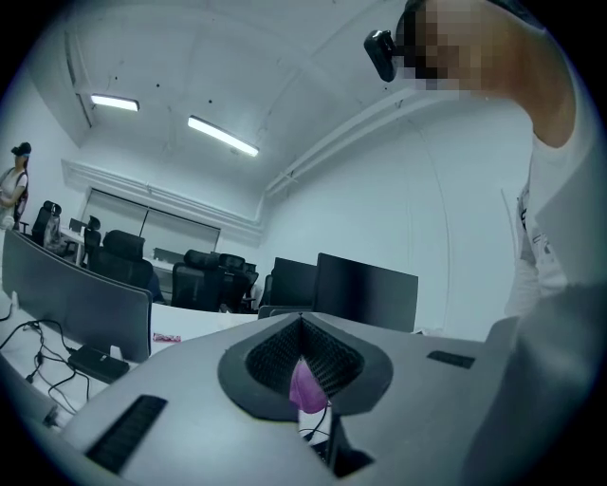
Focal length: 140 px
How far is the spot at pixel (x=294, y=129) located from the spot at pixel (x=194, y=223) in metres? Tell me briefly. Roughly 2.96 meters.
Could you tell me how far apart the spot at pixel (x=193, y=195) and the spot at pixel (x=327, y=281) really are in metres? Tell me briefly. Roughly 3.54 meters in a straight line.
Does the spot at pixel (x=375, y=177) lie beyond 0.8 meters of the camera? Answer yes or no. Yes.
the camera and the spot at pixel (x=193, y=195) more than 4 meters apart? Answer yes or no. No.
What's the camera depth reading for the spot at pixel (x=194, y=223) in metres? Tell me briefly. 2.93 meters or so.
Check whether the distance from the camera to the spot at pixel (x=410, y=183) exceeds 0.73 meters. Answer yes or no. Yes.
